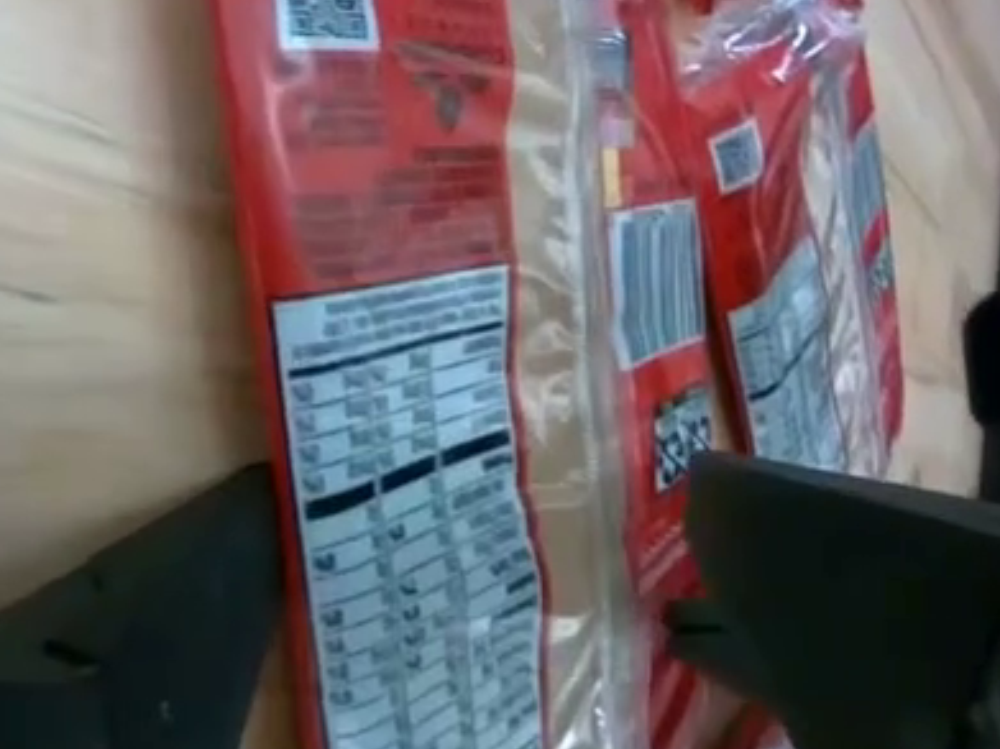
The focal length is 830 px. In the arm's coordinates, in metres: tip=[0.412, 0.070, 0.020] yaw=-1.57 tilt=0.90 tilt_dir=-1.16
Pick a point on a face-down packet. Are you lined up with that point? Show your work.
Face-down packet: at (446, 394)
Spot straight below the gripper: (432, 489)
Gap right in the picture: about 0.003 m
Gap up in the picture: about 0.013 m
Picture right, in the arm's axes = (cos(yaw), sin(yaw)) = (cos(-1.57), sin(-1.57)) = (0.001, -1.000)
Picture up, in the arm's axes = (-sin(yaw), cos(yaw)) = (1.000, 0.001)
Move = gap right * picture right + gap up * picture up = 0.003 * (0.001, -1.000) + 0.013 * (1.000, 0.001) = (0.013, -0.003) m
Target = tip + move = (0.412, 0.070) + (0.013, -0.003) = (0.425, 0.067) m
Length of the move = sqrt(0.013^2 + (-0.003)^2) = 0.013 m
Lined up (within 0.02 m)? 0.013 < 0.02, so yes
